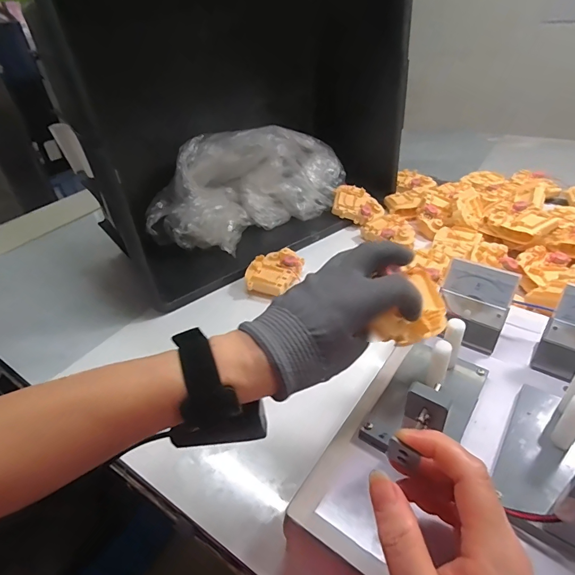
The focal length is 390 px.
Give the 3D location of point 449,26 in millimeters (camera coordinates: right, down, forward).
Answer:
(860, -1382, 2041)

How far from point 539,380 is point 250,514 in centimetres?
28.7

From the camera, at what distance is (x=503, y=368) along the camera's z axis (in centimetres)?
36.7

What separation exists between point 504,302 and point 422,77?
234.8cm

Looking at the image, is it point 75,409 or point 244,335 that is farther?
point 244,335

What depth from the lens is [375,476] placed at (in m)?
0.216

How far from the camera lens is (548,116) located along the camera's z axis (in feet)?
6.992

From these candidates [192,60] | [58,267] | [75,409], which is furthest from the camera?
[58,267]

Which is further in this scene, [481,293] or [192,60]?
[192,60]

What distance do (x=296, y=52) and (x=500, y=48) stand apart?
1.911 metres

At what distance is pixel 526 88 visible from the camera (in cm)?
210.0

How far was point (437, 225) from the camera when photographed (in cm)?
66.5

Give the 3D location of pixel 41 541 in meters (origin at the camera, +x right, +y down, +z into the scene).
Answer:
(-0.365, 0.377, 0.572)

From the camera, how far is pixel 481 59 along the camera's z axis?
2.121 m

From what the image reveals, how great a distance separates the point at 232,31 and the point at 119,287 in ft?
1.531

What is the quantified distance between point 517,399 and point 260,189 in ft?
1.729

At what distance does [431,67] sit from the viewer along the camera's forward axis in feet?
7.269

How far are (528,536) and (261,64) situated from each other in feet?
2.500

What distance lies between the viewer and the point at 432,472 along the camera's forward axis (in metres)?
0.237

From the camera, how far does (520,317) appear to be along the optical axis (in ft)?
1.366

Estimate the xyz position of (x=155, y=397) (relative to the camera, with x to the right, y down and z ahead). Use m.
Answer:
(-0.081, 0.067, 0.236)

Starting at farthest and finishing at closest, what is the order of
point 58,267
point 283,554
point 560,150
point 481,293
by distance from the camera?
1. point 560,150
2. point 58,267
3. point 481,293
4. point 283,554

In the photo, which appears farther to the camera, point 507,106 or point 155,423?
point 507,106
